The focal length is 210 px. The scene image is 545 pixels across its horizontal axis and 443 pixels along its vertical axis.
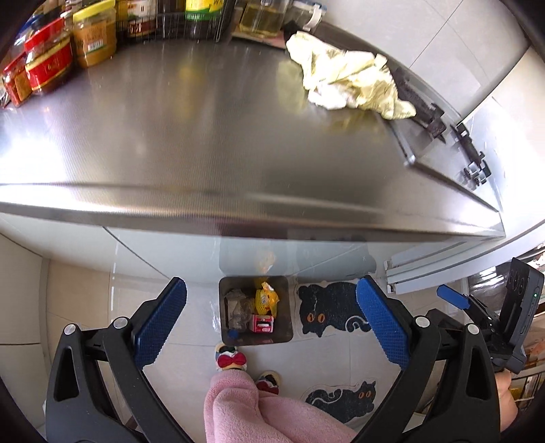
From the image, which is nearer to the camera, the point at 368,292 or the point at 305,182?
the point at 368,292

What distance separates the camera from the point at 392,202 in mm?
198

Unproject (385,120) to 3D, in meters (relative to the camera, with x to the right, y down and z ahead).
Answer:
(0.183, -0.161, 0.277)

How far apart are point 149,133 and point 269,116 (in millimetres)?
115

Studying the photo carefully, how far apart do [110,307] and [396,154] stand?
110.2 cm

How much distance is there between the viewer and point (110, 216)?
11.7 cm

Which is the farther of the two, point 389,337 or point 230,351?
point 230,351

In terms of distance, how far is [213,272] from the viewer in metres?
0.528

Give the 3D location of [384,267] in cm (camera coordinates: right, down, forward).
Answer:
(69.7, 29.7, 115.0)

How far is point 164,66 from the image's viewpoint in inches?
7.29

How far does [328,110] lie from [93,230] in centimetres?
36.4

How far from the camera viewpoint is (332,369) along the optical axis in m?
0.837

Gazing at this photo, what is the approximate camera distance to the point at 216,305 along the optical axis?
0.829m

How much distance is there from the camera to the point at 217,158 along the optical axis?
0.505 ft

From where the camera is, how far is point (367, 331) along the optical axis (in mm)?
970

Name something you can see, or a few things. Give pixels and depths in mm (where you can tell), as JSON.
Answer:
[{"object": "steel counter", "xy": [204, 136], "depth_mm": 158}, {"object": "dark rack", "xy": [439, 116]}, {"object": "square metal trash bin", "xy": [284, 327], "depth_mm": 556}, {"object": "crumpled yellow-white cloth", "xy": [351, 82], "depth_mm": 208}, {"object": "yellow net bag", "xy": [264, 300]}, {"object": "red box", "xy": [262, 324], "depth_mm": 615}]

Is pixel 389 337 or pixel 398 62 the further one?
pixel 398 62
